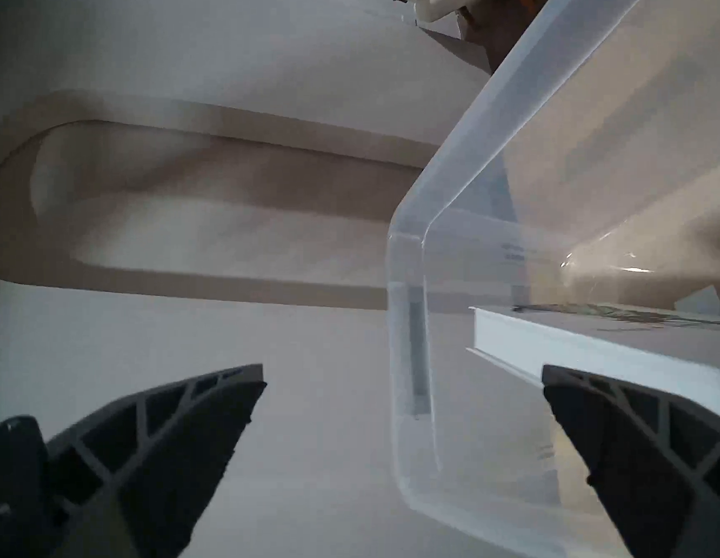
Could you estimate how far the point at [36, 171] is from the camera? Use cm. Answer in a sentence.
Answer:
That's 148 centimetres.
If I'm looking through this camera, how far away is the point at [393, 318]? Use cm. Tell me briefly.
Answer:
43 centimetres.
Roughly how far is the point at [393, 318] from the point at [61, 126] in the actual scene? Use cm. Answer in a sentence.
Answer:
The distance is about 184 centimetres.
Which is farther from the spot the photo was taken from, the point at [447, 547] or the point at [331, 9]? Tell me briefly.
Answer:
Looks like the point at [331, 9].
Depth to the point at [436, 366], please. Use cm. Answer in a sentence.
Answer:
The depth is 41 centimetres.
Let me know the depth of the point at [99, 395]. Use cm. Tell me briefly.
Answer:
About 110 centimetres from the camera.
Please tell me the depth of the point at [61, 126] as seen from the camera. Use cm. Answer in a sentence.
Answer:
It's 157 centimetres away.
